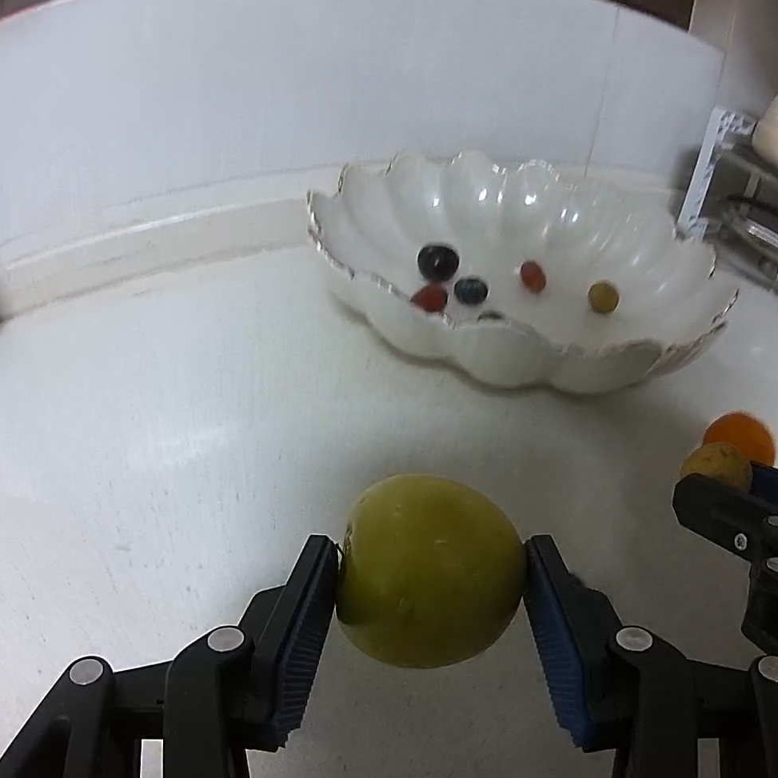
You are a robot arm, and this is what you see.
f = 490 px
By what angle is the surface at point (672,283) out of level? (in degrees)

51

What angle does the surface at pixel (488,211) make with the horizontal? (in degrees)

51

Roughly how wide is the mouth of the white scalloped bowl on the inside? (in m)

0.268

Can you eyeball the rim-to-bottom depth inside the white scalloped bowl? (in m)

0.061

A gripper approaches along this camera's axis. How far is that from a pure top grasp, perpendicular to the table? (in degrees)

48

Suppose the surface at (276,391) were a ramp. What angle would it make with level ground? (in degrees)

0

